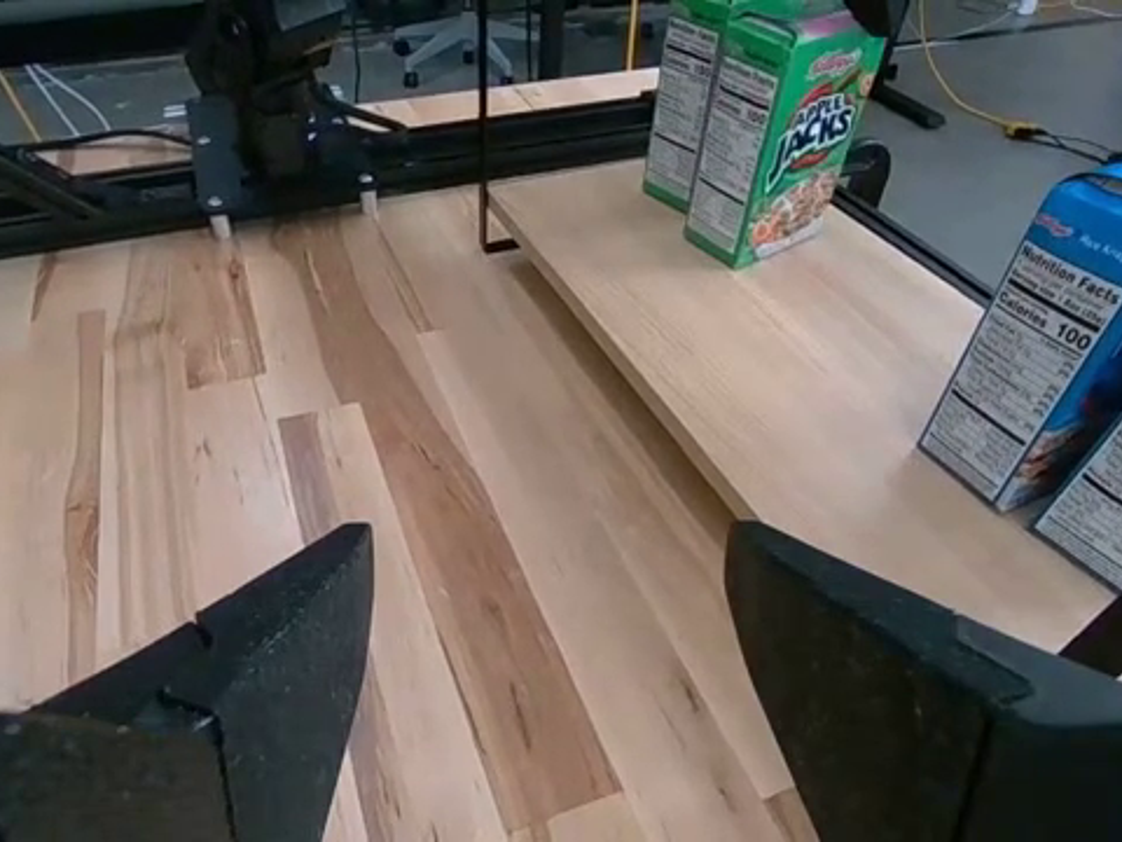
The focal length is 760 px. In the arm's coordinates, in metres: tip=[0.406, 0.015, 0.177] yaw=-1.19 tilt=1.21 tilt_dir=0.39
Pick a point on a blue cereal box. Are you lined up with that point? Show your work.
Blue cereal box: pixel (1109, 293)
Spot straight below the gripper: below the image
Error right in the image ≈ 0.181 m
Error up in the image ≈ 0.133 m
Image right, in the arm's axes = (cos(yaw), sin(yaw)) = (cos(-1.19), sin(-1.19)) = (0.372, -0.928)
Image up, in the arm's axes = (-sin(yaw), cos(yaw)) = (0.928, 0.372)
Move = error right × image right + error up × image up = 0.181 × (0.372, -0.928) + 0.133 × (0.928, 0.372) = (0.191, -0.118) m
Goal = tip + move = (0.406, 0.015) + (0.191, -0.118) = (0.597, -0.103) m
Length of the move = √(0.191² + (-0.118)²) = 0.225 m
Lined up (within 0.02 m)? 0.225 ≥ 0.02, so no
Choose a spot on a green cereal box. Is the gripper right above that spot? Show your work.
Green cereal box: pixel (795, 68)
Spot straight below the gripper: below the image
Error right in the image ≈ 0.130 m
Error up in the image ≈ 0.299 m
Image right, in the arm's axes = (cos(yaw), sin(yaw)) = (cos(-1.19), sin(-1.19)) = (0.372, -0.928)
Image up, in the arm's axes = (-sin(yaw), cos(yaw)) = (0.928, 0.372)
Move = error right × image right + error up × image up = 0.130 × (0.372, -0.928) + 0.299 × (0.928, 0.372) = (0.326, -0.009) m
Goal = tip + move = (0.406, 0.015) + (0.326, -0.009) = (0.732, 0.006) m
Length of the move = √(0.326² + (-0.009)²) = 0.326 m
Lined up (within 0.02 m)? 0.326 ≥ 0.02, so no
